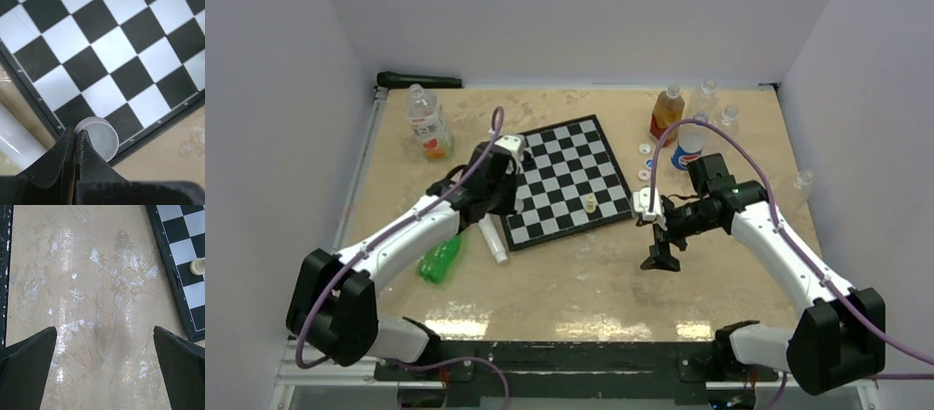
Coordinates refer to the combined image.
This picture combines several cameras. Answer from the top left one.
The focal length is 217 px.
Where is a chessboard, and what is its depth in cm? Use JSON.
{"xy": [129, 34], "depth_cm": 22.1}
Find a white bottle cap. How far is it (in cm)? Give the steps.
Location: (101, 136)
Opposite edges: (83, 120), (117, 150)
Span in pixels = √((117 − 83)² + (150 − 120)²) = 45 px
Actual span ≈ 3.1 cm
Distance = focal length × actual span / span in pixels = 217 × 3.1 / 45 = 14.9 cm
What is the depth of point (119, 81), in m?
0.226
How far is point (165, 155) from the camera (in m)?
0.261
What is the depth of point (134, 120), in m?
0.232
